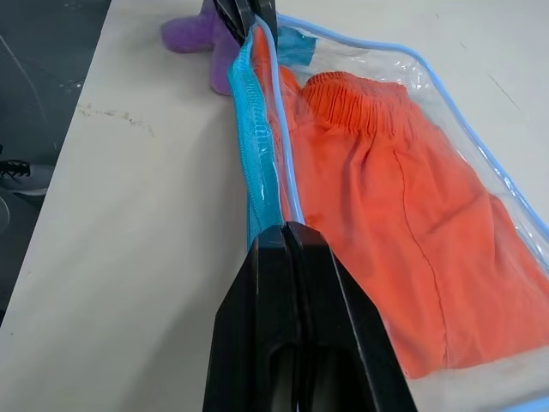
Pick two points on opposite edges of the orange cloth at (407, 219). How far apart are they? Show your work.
True span: about 17.3 cm
Opposite edges: (314, 76), (498, 357)
Span in pixels = sqrt((498 - 314)^2 + (357 - 76)^2) = 336 px
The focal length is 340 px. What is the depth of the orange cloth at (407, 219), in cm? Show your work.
Depth = focal length * true span / span in pixels = 340 * 17.3 / 336 = 17.5 cm
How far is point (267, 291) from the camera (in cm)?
6.3
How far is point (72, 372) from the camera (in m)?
0.141
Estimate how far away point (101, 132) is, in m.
0.227
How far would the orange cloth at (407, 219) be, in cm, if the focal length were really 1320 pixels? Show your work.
Depth = focal length * true span / span in pixels = 1320 * 17.3 / 336 = 68.0 cm
